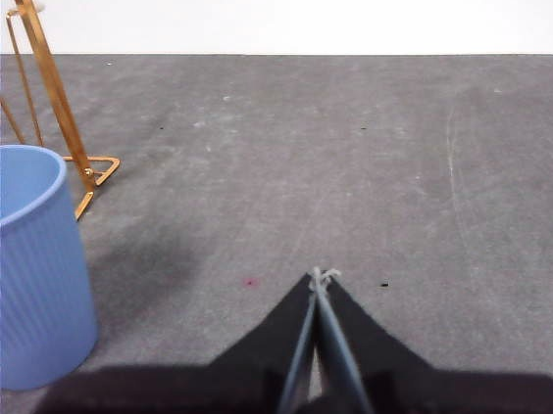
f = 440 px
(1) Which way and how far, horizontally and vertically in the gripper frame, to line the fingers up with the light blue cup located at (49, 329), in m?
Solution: left: 0.134 m, down: 0.066 m
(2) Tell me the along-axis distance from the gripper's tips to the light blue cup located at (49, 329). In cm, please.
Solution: 7.5 cm
